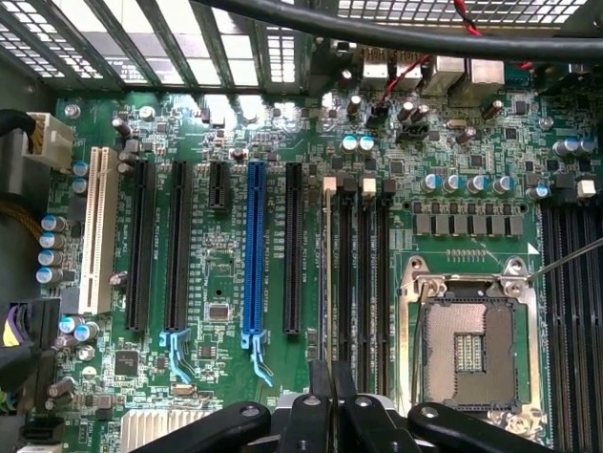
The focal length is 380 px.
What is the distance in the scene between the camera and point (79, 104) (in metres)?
0.213

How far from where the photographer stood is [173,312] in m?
0.197

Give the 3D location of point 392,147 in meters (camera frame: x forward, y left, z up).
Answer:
(0.214, -0.052, 0.045)

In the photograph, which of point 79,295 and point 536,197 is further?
point 536,197

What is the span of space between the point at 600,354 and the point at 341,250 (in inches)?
5.97

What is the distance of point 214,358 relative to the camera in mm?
199

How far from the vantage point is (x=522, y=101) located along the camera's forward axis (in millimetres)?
218

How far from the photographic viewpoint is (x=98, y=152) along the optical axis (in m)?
0.195

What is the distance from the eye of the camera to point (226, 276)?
0.204m

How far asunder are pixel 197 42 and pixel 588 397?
0.883 ft

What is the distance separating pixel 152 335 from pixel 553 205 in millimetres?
231

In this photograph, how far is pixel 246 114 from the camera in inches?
8.49

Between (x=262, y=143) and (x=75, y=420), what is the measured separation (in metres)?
0.178

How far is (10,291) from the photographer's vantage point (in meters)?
0.187

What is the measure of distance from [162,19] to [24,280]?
0.149 m

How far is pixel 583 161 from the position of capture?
216mm

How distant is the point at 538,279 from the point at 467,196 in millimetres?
60

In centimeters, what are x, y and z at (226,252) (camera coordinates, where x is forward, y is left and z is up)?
(20.6, 4.1, -1.4)

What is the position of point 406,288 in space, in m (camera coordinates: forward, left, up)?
(0.204, -0.057, -0.034)

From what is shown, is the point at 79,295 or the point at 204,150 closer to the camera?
the point at 79,295
